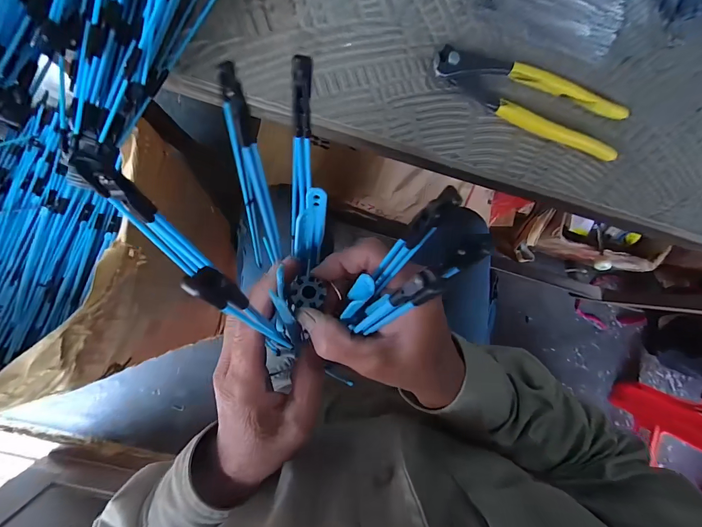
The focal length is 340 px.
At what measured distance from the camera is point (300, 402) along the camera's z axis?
0.211 metres

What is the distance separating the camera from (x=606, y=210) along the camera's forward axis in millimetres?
281

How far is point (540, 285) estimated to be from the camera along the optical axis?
99.7 cm

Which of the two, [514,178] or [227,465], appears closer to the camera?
[227,465]

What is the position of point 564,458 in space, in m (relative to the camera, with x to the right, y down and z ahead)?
(0.165, 0.151, 0.259)

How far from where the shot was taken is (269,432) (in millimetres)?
201

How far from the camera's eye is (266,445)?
0.661ft

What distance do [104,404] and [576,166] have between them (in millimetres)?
1219

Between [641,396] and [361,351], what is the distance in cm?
121.0

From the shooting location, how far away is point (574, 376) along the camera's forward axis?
3.389 ft

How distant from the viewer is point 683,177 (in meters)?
0.289

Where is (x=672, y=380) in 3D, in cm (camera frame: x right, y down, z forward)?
(100.8, 36.5, 105.0)

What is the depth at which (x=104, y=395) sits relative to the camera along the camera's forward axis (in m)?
0.961

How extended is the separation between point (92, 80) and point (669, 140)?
0.443m

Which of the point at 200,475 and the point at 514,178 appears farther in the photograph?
the point at 514,178

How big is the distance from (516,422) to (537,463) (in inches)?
1.53

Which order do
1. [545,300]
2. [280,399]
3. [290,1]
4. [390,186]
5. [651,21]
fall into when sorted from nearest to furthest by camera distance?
[280,399]
[290,1]
[651,21]
[390,186]
[545,300]

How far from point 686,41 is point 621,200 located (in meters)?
0.152

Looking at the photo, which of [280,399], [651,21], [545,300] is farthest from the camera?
[545,300]

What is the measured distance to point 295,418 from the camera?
8.17 inches

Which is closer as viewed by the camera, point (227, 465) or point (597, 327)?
point (227, 465)

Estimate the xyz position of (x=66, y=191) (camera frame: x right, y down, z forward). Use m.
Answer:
(-0.350, -0.088, 0.414)

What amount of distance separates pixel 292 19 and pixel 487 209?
740 mm
